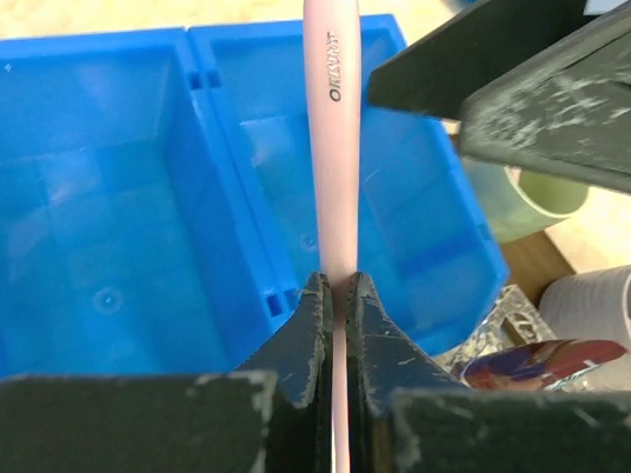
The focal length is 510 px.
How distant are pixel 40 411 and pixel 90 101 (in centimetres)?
32.1

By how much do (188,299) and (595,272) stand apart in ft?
1.051

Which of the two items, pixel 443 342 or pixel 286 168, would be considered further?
pixel 286 168

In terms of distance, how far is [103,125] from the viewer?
0.345 metres

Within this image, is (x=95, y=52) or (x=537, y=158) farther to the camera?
(x=95, y=52)

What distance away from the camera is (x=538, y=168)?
10.7 cm

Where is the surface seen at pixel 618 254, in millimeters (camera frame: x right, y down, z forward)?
(323, 20, 523)

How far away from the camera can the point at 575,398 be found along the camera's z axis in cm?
3.2

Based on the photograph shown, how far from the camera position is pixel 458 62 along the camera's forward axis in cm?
17.4

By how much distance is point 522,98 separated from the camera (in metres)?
0.101

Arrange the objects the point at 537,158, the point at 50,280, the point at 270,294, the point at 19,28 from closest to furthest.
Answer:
the point at 537,158, the point at 270,294, the point at 50,280, the point at 19,28

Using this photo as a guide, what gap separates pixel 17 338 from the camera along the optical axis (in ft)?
1.044

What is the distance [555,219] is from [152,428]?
0.373 m

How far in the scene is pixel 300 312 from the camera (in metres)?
0.114

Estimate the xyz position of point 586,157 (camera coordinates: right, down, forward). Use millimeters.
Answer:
(59, -17, 107)

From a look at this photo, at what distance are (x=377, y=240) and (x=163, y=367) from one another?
192 mm

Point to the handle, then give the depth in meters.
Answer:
[331,115], 0.134 meters

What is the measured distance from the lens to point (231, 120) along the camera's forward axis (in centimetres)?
29.0
